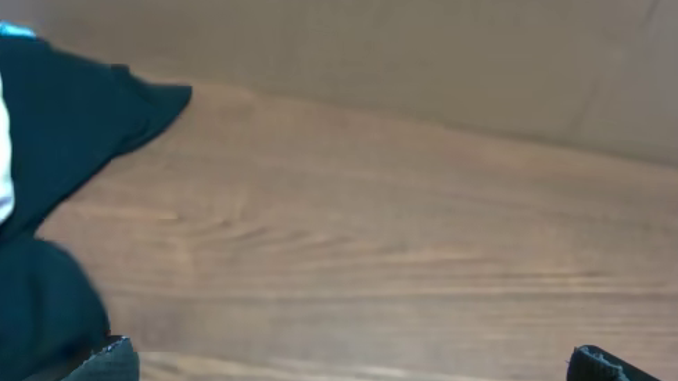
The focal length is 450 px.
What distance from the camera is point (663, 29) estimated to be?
1.691ft

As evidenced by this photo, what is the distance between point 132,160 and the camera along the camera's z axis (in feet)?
1.293

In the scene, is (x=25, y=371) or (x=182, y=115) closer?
(x=25, y=371)

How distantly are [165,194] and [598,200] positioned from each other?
0.460 m

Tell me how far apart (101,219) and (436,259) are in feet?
0.838

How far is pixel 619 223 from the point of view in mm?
472

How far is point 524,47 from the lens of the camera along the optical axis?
1.718ft

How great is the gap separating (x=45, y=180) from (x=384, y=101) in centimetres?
37.1

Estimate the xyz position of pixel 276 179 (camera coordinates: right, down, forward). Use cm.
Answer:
(-5.6, -1.0, 41.4)

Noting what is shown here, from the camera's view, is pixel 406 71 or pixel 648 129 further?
pixel 648 129

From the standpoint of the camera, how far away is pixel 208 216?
353mm

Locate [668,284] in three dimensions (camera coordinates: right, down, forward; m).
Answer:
(0.306, 0.087, 0.400)

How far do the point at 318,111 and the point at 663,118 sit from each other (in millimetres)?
471

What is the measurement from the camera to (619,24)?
1.672 ft

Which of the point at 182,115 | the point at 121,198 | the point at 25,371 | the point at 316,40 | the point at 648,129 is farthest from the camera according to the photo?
the point at 648,129

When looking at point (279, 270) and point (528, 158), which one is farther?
point (528, 158)

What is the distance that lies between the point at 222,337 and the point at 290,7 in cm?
35.7

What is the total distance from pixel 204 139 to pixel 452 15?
298 mm

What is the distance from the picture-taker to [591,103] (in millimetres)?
577

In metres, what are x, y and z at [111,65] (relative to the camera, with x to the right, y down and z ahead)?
(-0.241, -0.132, 0.488)

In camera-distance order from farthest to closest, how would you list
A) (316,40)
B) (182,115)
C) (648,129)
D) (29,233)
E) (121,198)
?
1. (648,129)
2. (316,40)
3. (182,115)
4. (121,198)
5. (29,233)

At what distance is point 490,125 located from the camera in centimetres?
59.2

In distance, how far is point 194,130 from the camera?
0.453m
